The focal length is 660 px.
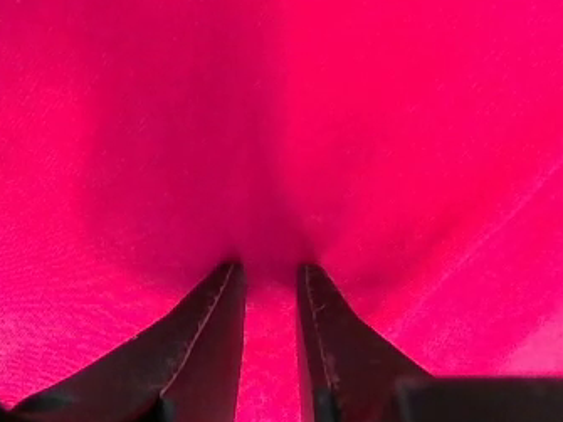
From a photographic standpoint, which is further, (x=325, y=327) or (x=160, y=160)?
(x=160, y=160)

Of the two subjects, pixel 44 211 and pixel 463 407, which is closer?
pixel 463 407

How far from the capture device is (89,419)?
65 millimetres

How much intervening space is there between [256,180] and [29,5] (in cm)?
5.4

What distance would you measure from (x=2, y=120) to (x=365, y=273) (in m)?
0.085

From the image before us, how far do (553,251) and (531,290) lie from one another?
0.014 meters

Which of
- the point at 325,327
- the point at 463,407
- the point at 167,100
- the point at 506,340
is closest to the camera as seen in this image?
the point at 463,407

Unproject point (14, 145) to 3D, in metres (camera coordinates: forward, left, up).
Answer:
(0.124, 0.050, 0.012)

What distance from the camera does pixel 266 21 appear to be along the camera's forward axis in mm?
113

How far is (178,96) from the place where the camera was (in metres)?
0.122

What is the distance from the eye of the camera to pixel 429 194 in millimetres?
143

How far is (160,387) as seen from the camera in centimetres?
8.0

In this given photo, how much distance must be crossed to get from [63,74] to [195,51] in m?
0.024

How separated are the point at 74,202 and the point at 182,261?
2.8cm

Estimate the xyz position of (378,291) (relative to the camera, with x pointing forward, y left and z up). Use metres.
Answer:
(0.161, -0.024, -0.020)

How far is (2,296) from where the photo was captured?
0.149 meters

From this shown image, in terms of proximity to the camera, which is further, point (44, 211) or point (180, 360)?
point (44, 211)

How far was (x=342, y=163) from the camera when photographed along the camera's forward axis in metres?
0.135

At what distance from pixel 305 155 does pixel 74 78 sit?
4.6 centimetres

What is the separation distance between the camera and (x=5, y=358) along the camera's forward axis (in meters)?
0.162

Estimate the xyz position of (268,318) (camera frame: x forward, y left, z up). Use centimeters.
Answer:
(16.4, 0.3, -2.7)

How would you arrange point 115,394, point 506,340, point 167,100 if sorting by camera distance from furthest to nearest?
point 506,340 > point 167,100 > point 115,394

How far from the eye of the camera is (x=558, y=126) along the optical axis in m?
0.134
